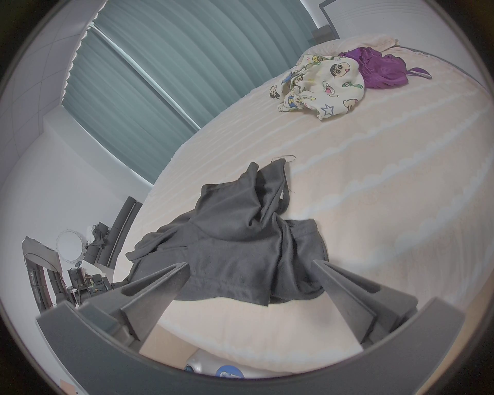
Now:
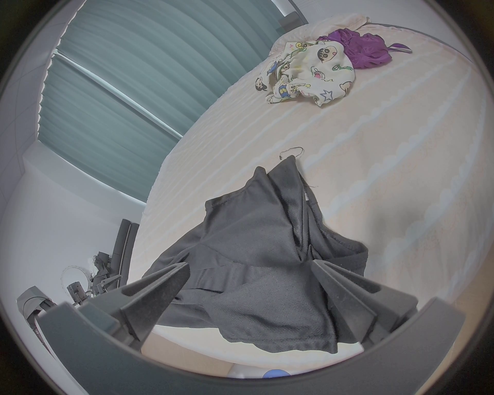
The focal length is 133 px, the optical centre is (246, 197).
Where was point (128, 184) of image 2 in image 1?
[141, 164]
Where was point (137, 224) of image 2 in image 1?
[140, 204]
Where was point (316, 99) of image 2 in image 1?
[318, 112]
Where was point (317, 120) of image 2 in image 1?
[314, 133]
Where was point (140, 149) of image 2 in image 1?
[159, 133]
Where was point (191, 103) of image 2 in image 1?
[214, 98]
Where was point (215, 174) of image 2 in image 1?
[216, 169]
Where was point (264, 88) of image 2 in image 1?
[277, 96]
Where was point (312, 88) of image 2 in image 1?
[315, 102]
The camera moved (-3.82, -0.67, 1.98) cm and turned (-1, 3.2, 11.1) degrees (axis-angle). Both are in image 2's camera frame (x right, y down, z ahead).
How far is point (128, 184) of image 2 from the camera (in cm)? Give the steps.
In image 1: (141, 164)
Lens distortion: too large to triangulate
Depth ≈ 181.8 cm
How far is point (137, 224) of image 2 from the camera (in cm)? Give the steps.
In image 1: (140, 204)
Lens distortion: too large to triangulate
Depth ≈ 182.3 cm
